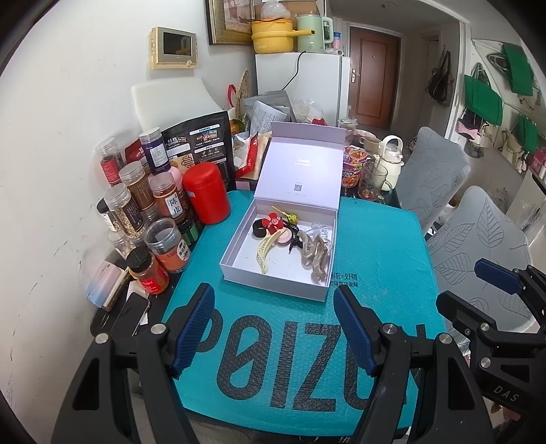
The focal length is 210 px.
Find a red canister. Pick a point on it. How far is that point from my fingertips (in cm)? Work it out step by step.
Where the fingertips would meet: at (271, 285), depth ≈ 13.1 cm
Red canister: at (201, 181), depth ≈ 47.8 cm
Forward = object depth - fingertip depth = 47.8 - 13.1 = 34.7 cm
Right of the fingertips ≈ -16.9 cm
Down from the fingertips ≈ -15.5 cm
Straight-line distance = √(forward² + right² + down²) = √(34.7² + (-16.9)² + (-15.5)²) = 41.6 cm
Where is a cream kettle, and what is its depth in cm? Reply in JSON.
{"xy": [389, 157], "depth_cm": 57.0}
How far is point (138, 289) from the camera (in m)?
0.427
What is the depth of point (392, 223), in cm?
52.7
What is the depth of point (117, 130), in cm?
38.1
